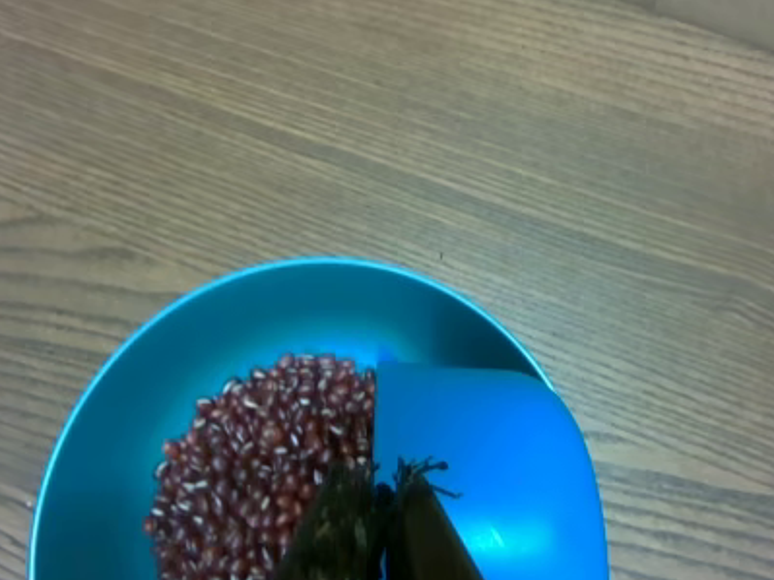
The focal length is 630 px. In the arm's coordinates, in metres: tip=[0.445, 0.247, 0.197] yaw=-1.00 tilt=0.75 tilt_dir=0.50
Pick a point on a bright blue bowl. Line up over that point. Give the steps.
Bright blue bowl: at (352, 307)
Spot straight below the gripper: (362, 489)
Error right in the image ≈ -0.007 m
Error up in the image ≈ 0.065 m
Image right, in the arm's axes = (cos(yaw), sin(yaw)) = (cos(-1.00), sin(-1.00)) = (0.540, -0.841)
Image up, in the arm's axes = (-sin(yaw), cos(yaw)) = (0.841, 0.540)
Move = error right × image right + error up × image up = -0.007 × (0.540, -0.841) + 0.065 × (0.841, 0.540) = (0.051, 0.041) m
New position = tip + move = (0.445, 0.247) + (0.051, 0.041) = (0.496, 0.288) m
Length of the move = √(0.051² + 0.041²) = 0.065 m
Lined up already (within 0.02 m)? 0.065 ≥ 0.02, so no
